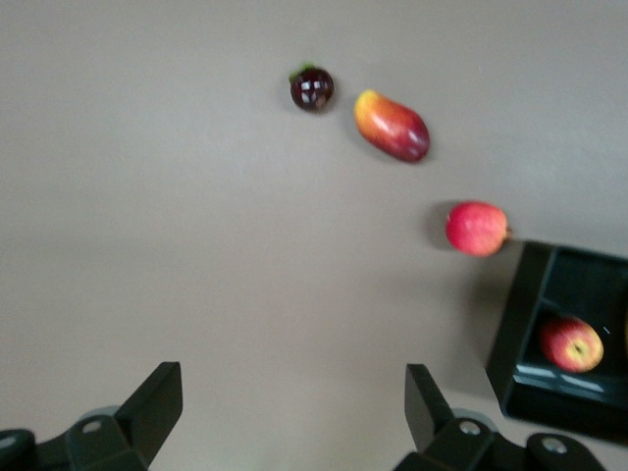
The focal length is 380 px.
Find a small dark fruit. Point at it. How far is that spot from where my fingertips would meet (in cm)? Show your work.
Where the fingertips would meet: at (293, 383), depth ≈ 16.4 cm
Small dark fruit: at (312, 82), depth ≈ 51.3 cm
Forward = object depth − fingertip depth = 51.3 − 16.4 = 34.9 cm
Right of the fingertips ≈ 0.4 cm
Down from the fingertips ≈ -27.4 cm
Straight-line distance = √(forward² + right² + down²) = √(34.9² + 0.4² + (-27.4)²) = 44.4 cm
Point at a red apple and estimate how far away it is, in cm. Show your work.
Location: (476, 230)
Edge pixels: (445, 228), (507, 228)
Apparent size = 507 − 445 = 62 px
True size ≈ 7.9 cm
Distance from the camera = focal length × true size ÷ apparent size = 380 × 7.9 ÷ 62 = 48.4 cm
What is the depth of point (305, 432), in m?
0.655
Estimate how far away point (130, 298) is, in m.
0.656
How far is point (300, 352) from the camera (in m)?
0.633
